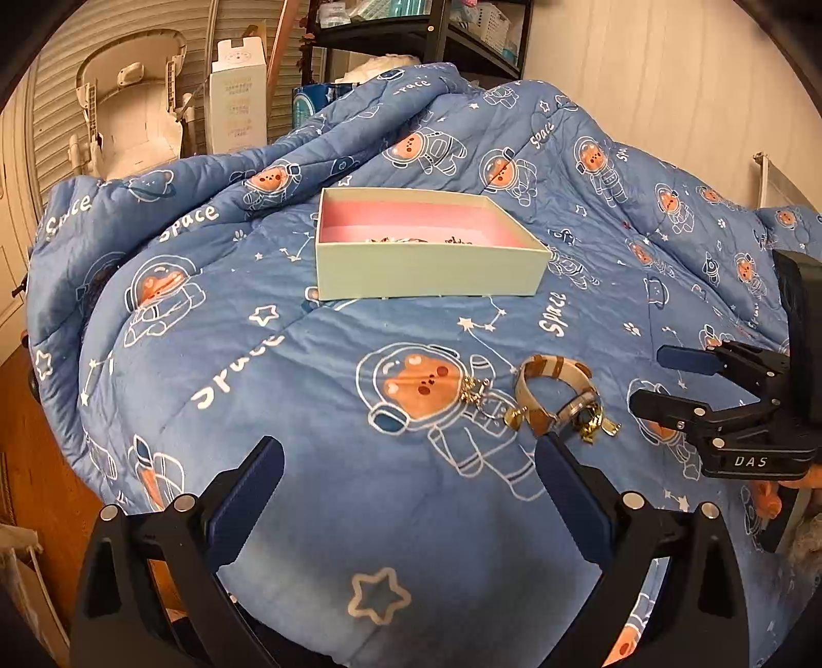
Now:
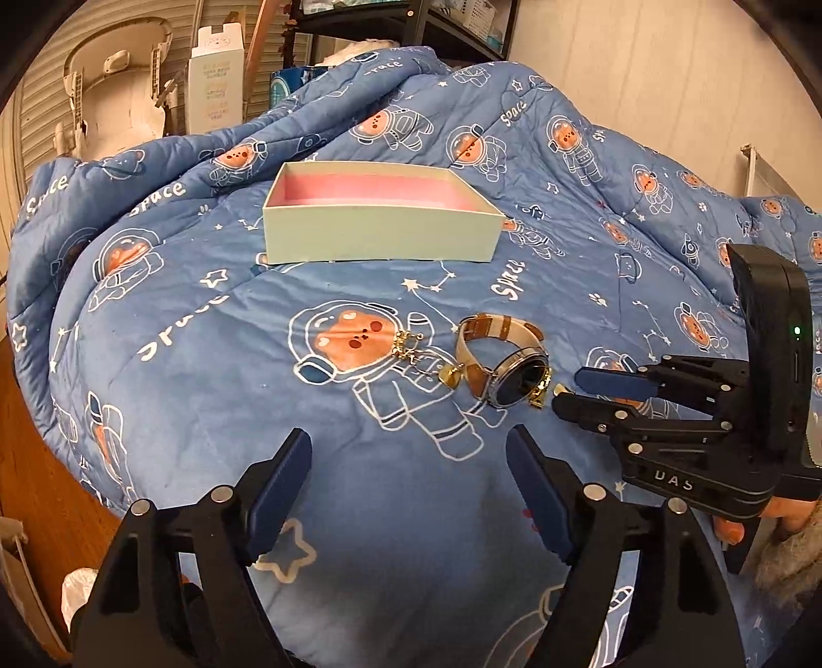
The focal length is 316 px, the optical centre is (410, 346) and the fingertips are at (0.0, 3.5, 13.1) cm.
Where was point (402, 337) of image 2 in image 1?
[469, 383]
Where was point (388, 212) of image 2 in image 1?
[443, 250]
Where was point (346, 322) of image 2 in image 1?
[412, 368]
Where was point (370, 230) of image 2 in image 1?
[424, 268]
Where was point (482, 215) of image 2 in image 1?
[531, 252]
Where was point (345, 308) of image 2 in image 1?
[409, 351]
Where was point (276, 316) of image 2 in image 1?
[339, 361]
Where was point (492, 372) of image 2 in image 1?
[555, 417]
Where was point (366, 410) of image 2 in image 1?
[443, 457]
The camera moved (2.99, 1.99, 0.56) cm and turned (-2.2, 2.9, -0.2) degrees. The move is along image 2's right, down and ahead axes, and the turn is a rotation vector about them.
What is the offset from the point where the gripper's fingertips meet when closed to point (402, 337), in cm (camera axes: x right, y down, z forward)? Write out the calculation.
In image 1: (469, 383)
Lens distortion: small
Without the rotation = (469, 383) rotated by (2.2, -2.9, 0.2) degrees = (452, 371)
Disparity in x = 452 − 402 = 50 px
Pixels from centre = 452 − 410 = 42 px
Depth = (focal length × move right − pixels from centre × move ahead) ÷ disparity = (316 × 2.99 − 42 × 0.56) ÷ 50 = (944.84 − 23.52) ÷ 50 = 921.32 ÷ 50 = 18.4 cm
Right of the camera = (x − centre x) × depth ÷ focal length = (402 − 410) × 18.4 ÷ 316 = -0.5 cm
Down from the camera = (y − centre y) × depth ÷ focal length = (337 − 346) × 18.4 ÷ 316 = -0.5 cm
From the fingertips = (right, down, depth) − fingertips = (-0.5, -0.5, 18.4) − (0.0, 3.5, 13.1) = (-0.5, -4.0, 5.3) cm
Would the fingertips close on that exact spot? no
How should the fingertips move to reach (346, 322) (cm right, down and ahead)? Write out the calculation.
In image 1: (412, 368)
Lens distortion: small
Without the rotation = (412, 368) rotated by (2.2, -2.9, 0.2) degrees = (396, 356)
Disparity in x = 396 − 346 = 50 px
Pixels from centre = 396 − 410 = -14 px
Depth = (focal length × move right − pixels from centre × move ahead) ÷ disparity = (316 × 2.99 − (-14) × 0.56) ÷ 50 = (944.84 − (-7.84)) ÷ 50 = 952.68 ÷ 50 = 19.1 cm
Right of the camera = (x − centre x) × depth ÷ focal length = (346 − 410) × 19.1 ÷ 316 = -3.9 cm
Down from the camera = (y − centre y) × depth ÷ focal length = (322 − 346) × 19.1 ÷ 316 = -1.5 cm
From the fingertips = (right, down, depth) − fingertips = (-3.9, -1.5, 19.1) − (0.0, 3.5, 13.1) = (-3.9, -5.0, 6.0) cm
Would the fingertips close on that exact spot? no
